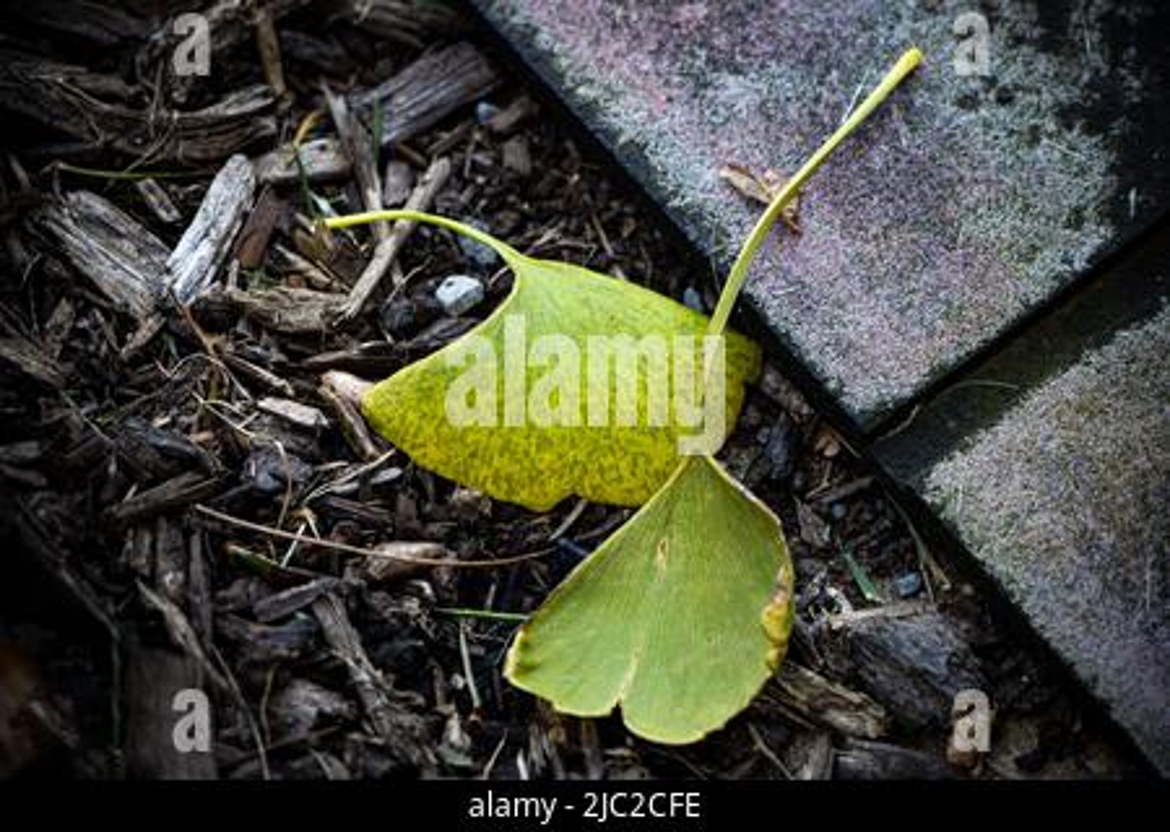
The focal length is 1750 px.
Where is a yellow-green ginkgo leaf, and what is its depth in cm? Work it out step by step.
Position in the image: (565, 388)
Opposite edges: (367, 393), (757, 367)
Size in the image = sqrt((757 - 367)^2 + (393 - 367)^2) = 391 px
True size ≈ 6.6 cm
Depth = focal length * true size / size in the image = 1750 * 6.6 / 391 = 29.5 cm
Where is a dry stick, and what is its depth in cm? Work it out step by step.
Position in the image: (370, 552)
Opposite edges: (196, 510), (549, 552)
Size in the image = sqrt((549 - 196)^2 + (552 - 510)^2) = 355 px
True size ≈ 5.9 cm
Depth = focal length * true size / size in the image = 1750 * 5.9 / 355 = 29.1 cm
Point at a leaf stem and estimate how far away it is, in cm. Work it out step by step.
Position in the image: (799, 183)
Opposite edges: (708, 334), (916, 48)
Size in the image = sqrt((916 - 708)^2 + (334 - 48)^2) = 354 px
True size ≈ 6.3 cm
Depth = focal length * true size / size in the image = 1750 * 6.3 / 354 = 31.1 cm
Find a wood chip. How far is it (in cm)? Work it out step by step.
Position in the image: (211, 232)
Opposite edges: (178, 300), (245, 157)
Size in the image = sqrt((245 - 178)^2 + (300 - 157)^2) = 158 px
True size ≈ 2.9 cm
Depth = focal length * true size / size in the image = 1750 * 2.9 / 158 = 32.1 cm
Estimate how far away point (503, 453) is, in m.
0.30
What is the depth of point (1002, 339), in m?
0.31
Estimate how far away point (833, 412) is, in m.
0.31
